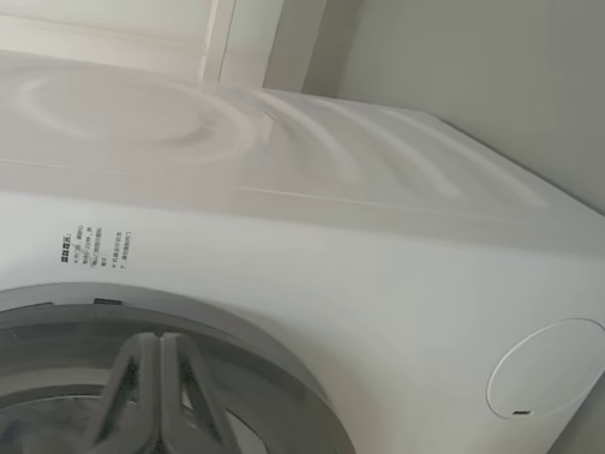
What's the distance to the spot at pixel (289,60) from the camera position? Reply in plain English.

Looking through the camera, the spot at pixel (289,60) is about 52.0 in away.

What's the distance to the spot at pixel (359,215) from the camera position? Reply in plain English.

Looking through the camera, the spot at pixel (359,215) is about 18.3 in away.

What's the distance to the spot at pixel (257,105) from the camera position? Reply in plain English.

Looking through the camera, the spot at pixel (257,105) is about 30.3 in away.

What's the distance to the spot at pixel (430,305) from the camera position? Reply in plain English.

Looking through the camera, the spot at pixel (430,305) is about 19.2 in away.

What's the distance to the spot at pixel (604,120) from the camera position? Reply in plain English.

Looking through the camera, the spot at pixel (604,120) is about 26.6 in away.

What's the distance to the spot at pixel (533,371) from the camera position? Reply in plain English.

Looking through the camera, the spot at pixel (533,371) is about 21.9 in away.

